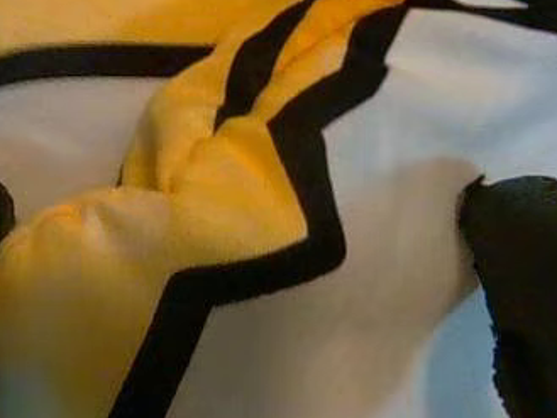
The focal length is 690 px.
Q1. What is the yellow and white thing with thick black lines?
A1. A piece of printed fabric

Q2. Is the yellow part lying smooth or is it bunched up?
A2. It is bunched up and wrinkled.

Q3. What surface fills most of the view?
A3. A pale cloth surface with bold black and yellow areas fills most of the view.

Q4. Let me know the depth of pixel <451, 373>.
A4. around 11.0cm

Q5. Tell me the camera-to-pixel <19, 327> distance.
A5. around 8.0cm

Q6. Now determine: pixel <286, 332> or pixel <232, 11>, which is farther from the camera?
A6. pixel <232, 11>

